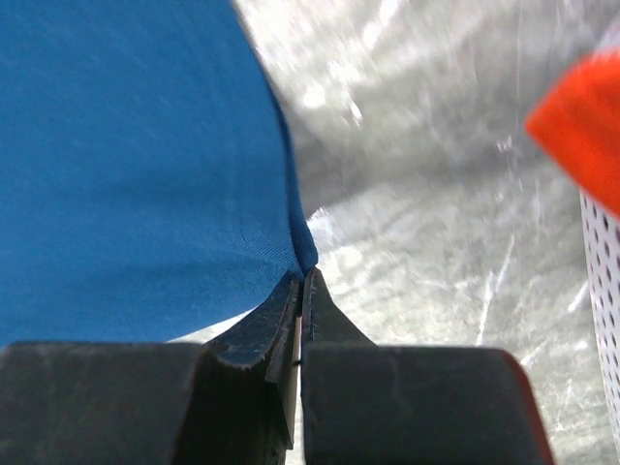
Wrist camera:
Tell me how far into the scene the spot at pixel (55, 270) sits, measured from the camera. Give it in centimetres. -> 22.9 centimetres
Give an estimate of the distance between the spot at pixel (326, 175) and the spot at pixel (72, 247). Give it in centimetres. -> 15.5 centimetres
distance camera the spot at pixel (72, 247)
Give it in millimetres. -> 219 millimetres
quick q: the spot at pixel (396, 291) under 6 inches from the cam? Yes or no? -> no
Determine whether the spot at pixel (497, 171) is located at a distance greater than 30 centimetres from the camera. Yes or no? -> no
